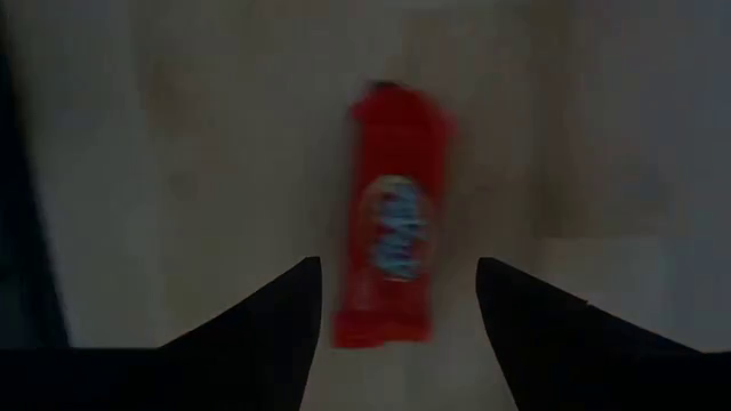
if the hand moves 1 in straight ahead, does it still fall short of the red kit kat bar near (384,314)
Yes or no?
No
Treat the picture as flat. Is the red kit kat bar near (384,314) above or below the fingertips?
Below
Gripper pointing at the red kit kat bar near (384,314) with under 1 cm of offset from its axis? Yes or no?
No
